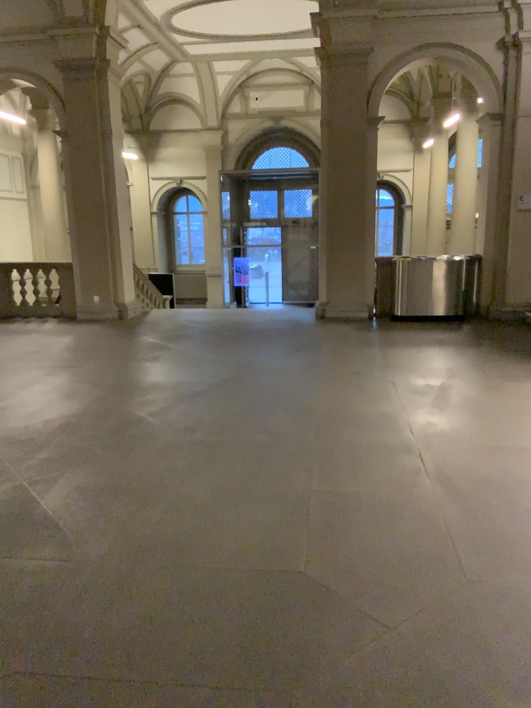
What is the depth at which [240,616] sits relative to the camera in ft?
7.89

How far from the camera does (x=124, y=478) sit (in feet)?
12.3

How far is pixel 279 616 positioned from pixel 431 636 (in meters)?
0.60

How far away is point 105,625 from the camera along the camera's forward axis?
7.78 ft

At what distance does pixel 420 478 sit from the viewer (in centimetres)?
367

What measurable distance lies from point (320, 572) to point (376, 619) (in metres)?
0.39

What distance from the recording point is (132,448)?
426cm

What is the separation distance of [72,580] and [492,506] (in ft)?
7.32

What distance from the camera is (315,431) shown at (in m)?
4.56

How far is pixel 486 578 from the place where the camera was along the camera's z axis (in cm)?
263

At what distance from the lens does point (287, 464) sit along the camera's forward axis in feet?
12.9

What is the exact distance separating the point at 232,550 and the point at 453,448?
1.97 m

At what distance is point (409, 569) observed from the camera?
2.70 m

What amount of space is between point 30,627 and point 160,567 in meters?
0.61

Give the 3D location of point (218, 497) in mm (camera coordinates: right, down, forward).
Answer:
(-270, 893, 3479)

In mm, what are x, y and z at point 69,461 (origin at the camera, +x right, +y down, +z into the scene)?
(-1329, 787, 4020)

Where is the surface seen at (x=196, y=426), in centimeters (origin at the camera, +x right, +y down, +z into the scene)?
(-54, 64, 473)
